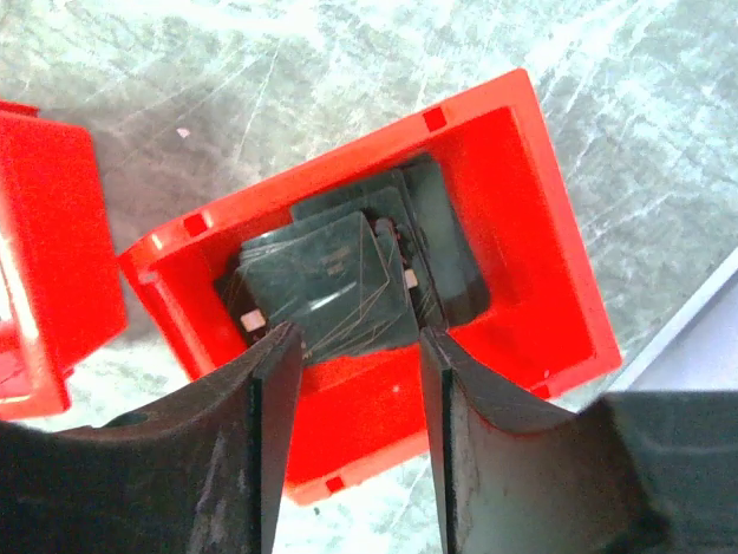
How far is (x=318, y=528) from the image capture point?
0.912 ft

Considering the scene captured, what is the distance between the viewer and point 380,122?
0.229 metres

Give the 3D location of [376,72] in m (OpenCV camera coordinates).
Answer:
(0.003, -0.099, 0.224)

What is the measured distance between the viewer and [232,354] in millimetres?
224

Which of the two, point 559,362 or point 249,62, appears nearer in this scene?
point 559,362

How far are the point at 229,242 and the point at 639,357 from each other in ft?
0.778

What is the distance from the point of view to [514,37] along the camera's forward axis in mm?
223

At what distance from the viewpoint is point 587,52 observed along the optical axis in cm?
22.6

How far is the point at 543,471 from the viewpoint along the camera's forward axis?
1.98 inches

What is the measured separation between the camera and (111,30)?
8.48 inches

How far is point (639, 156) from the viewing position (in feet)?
0.782

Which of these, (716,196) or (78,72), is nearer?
(78,72)

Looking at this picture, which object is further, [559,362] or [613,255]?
[613,255]

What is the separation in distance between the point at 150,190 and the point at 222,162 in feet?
0.127

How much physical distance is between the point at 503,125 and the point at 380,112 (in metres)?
0.077

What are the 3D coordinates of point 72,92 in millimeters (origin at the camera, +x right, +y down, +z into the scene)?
(-141, -87, 220)

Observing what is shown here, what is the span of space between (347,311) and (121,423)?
0.155m

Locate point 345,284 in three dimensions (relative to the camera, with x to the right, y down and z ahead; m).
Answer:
(-0.011, 0.003, 0.225)

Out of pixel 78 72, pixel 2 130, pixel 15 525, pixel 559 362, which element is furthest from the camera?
pixel 78 72

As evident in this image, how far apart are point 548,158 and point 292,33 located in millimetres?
136

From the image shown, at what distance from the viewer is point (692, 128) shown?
236 mm

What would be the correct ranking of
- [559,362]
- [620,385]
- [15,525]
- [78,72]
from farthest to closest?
[620,385] > [78,72] > [559,362] > [15,525]

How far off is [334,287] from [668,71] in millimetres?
201
